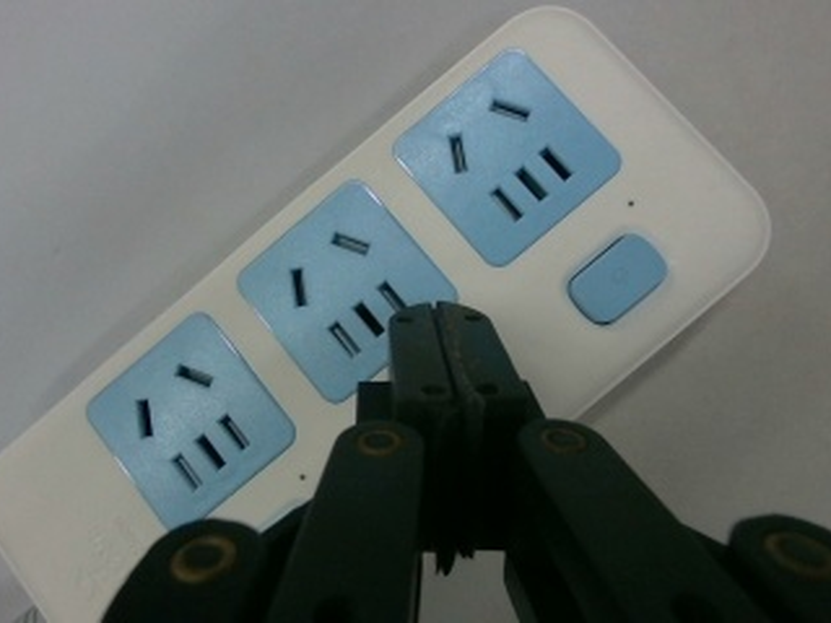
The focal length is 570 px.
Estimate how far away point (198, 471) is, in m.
0.114
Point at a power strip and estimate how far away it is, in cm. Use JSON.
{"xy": [536, 201], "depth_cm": 11.3}
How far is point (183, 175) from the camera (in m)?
0.154
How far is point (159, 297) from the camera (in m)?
0.151
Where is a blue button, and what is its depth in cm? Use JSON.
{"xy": [624, 273], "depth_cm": 10.9}
